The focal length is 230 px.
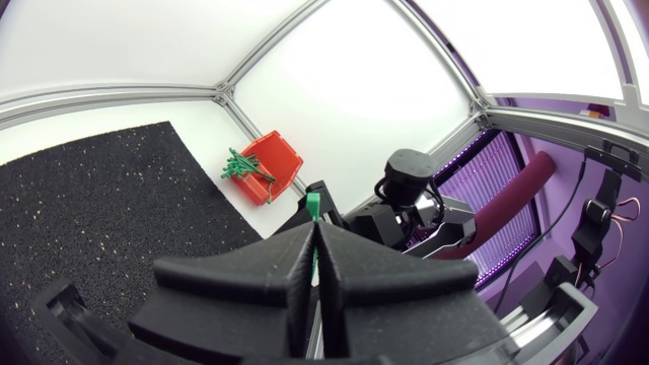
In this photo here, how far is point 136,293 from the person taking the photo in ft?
0.67

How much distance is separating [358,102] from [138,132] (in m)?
0.69

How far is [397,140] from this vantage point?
0.80 metres

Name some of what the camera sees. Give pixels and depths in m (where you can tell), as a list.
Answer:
- green cable tie [313,207]
- mat [82,203]
- red box [274,161]: 0.757 m

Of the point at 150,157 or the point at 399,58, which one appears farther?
the point at 399,58

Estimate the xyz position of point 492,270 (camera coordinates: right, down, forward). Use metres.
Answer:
(2.630, 1.554, 2.395)

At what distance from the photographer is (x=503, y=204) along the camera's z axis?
5.610ft

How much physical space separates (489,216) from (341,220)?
231.1 centimetres

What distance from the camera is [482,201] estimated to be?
89.66 inches

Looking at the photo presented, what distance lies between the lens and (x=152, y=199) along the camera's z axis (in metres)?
0.33

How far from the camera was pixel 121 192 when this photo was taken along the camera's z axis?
27.9cm

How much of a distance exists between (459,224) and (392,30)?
2.238 ft

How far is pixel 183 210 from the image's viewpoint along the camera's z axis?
1.250ft

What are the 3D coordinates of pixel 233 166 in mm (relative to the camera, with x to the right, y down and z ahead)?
(-175, 3, 474)

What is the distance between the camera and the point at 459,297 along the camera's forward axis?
3.4 centimetres

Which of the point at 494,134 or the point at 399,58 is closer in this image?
the point at 399,58

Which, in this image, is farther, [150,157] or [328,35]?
[328,35]

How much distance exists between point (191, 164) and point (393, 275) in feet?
1.74
